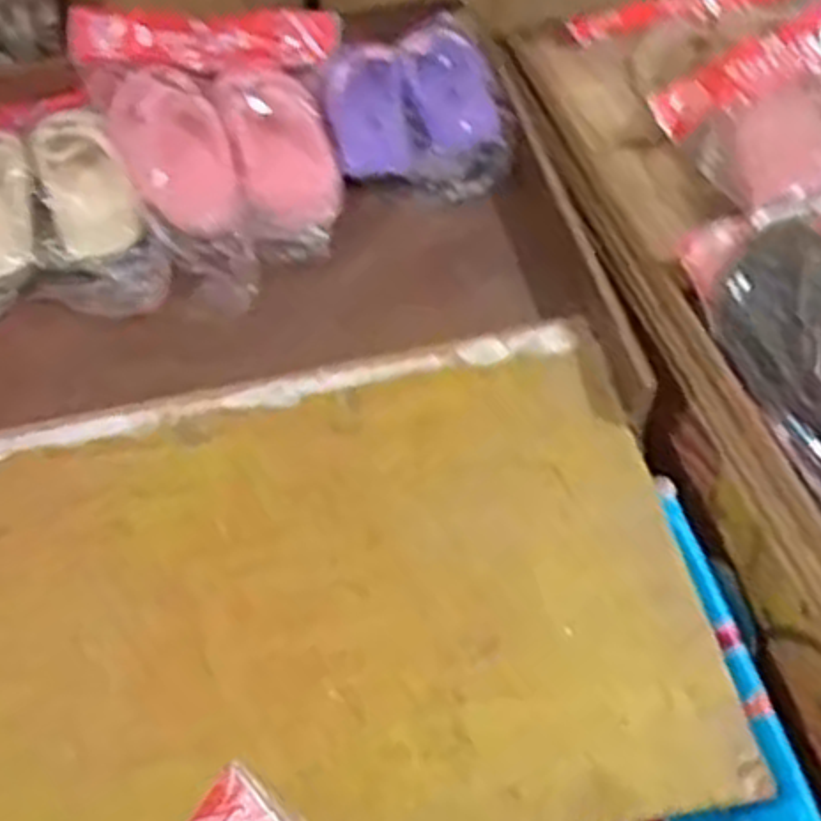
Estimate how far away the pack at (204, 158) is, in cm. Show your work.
Edges: (230, 15), (230, 310)
Physical size ≈ 27.0 cm
Size in pixels = 310 - 15 = 295 px
Focal length ≈ 1170 px
Distance from the camera = focal length · physical size / size in pixels = 1170 · 27.0 / 295 = 107.1 cm
